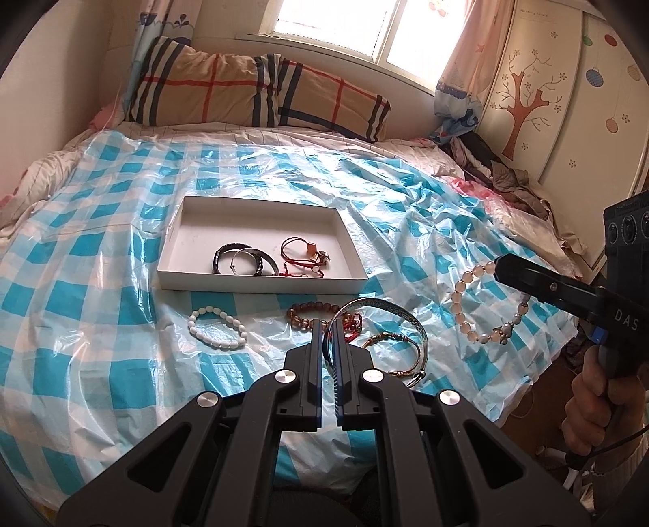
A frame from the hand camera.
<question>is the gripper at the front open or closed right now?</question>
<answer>nearly closed, holding a metal bangle</answer>
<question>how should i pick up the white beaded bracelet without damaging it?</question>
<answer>grip it gently, don't stretch it</answer>
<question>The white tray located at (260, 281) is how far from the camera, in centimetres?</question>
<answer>30.8</answer>
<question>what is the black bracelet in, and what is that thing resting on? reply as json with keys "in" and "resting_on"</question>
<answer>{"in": "white tray", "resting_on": "blue and white checkered plastic sheet"}</answer>
